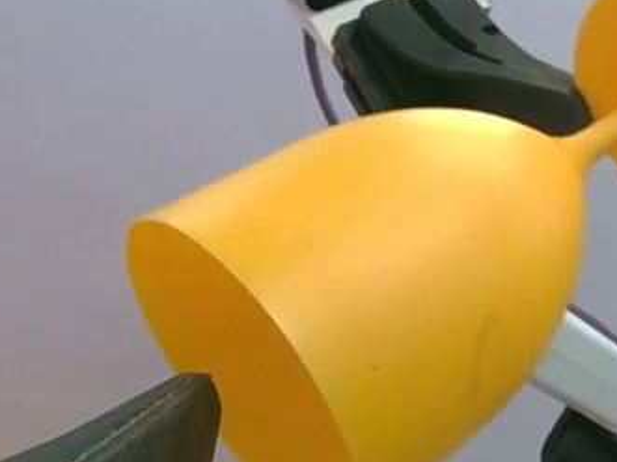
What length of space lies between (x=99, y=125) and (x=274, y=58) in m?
0.172

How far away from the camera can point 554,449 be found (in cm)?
60.7

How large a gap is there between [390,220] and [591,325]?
45.3 centimetres

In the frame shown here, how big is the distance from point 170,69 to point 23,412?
36.9cm

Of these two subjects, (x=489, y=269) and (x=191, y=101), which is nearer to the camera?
(x=489, y=269)

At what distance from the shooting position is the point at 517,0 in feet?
2.623

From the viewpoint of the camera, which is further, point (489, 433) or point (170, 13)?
point (489, 433)

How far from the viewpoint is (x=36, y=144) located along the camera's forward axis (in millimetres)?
790

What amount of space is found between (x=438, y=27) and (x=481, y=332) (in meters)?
0.218

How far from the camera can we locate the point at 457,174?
0.560 ft

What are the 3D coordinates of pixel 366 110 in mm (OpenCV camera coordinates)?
(27, -53, 363)

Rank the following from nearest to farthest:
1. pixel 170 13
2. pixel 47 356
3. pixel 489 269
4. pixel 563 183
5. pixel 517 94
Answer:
1. pixel 489 269
2. pixel 563 183
3. pixel 517 94
4. pixel 170 13
5. pixel 47 356

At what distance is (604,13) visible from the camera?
0.248 m

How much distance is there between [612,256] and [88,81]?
564mm

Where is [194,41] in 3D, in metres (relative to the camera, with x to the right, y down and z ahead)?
(-0.099, -0.172, 0.782)

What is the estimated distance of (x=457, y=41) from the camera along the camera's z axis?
13.38 inches

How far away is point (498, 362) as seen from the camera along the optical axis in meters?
0.164

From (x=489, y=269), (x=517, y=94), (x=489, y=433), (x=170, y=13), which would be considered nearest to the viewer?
(x=489, y=269)

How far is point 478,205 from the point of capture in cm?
16.7

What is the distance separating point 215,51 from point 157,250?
643 mm

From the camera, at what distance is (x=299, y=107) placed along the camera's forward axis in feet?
2.636

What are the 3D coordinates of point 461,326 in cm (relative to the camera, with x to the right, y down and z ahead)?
(3.1, 1.9, 15.7)

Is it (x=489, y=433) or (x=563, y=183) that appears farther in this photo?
(x=489, y=433)
